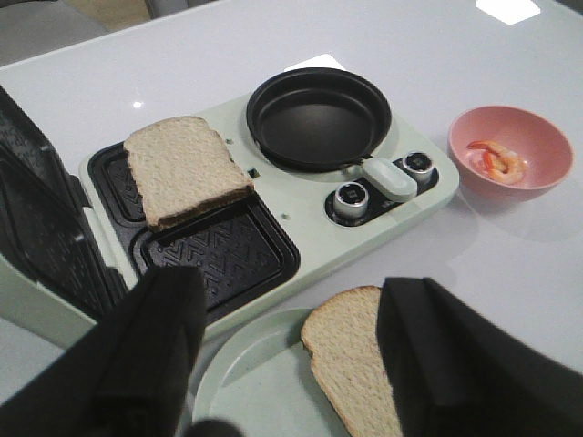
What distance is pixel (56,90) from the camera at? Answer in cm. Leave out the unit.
65.0
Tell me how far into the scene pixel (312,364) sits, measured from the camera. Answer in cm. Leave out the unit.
37.9
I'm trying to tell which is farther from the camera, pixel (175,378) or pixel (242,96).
pixel (242,96)
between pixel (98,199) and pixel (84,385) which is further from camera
pixel (98,199)
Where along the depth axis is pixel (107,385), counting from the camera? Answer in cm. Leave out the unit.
7.1
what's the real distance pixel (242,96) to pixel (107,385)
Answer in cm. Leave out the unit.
50.4
